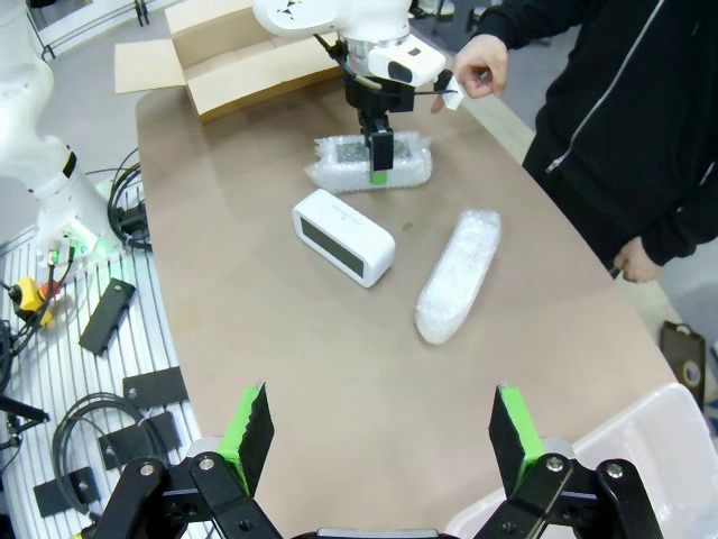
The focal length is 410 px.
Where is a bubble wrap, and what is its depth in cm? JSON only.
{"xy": [450, 292], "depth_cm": 43.1}
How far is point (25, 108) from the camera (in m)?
0.44
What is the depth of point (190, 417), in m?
0.57
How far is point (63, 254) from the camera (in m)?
0.67
